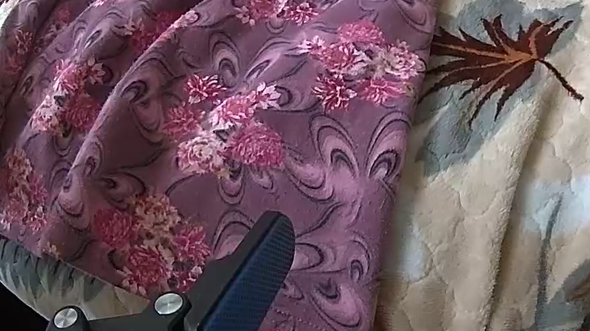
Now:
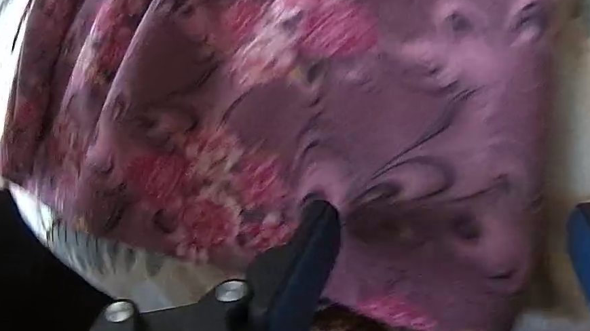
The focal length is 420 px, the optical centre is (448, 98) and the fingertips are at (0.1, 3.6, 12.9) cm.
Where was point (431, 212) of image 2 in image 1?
[308, 278]
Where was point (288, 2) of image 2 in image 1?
[223, 115]
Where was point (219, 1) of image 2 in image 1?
[170, 98]
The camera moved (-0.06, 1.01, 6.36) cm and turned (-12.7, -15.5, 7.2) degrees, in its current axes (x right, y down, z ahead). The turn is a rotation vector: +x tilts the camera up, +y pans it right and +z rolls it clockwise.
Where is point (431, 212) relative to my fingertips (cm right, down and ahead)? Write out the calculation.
Match in image 1: (308, 278)
Lens distortion: too large to triangulate
Depth ≈ 11.2 cm
Right of the camera = (x - centre x) × depth / focal length = (431 - 448) × 11.2 / 420 = -0.5 cm
Down from the camera = (y - centre y) × depth / focal length = (212 - 98) × 11.2 / 420 = 3.0 cm
From the fingertips = (right, down, depth) - fingertips = (-0.5, 3.0, 11.2) - (0.1, 3.6, 12.9) = (-0.6, -0.6, -1.7) cm
Is that point where the fingertips would close? yes
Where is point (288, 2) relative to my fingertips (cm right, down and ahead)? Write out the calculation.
Match in image 1: (223, 115)
Lens distortion: too large to triangulate
Depth ≈ 13.7 cm
Right of the camera ≈ -5.6 cm
Down from the camera ≈ -3.4 cm
From the fingertips = (right, down, depth) - fingertips = (-5.6, -3.4, 13.7) - (0.1, 3.6, 12.9) = (-5.7, -7.0, 0.8) cm
Is that point where the fingertips would close? no
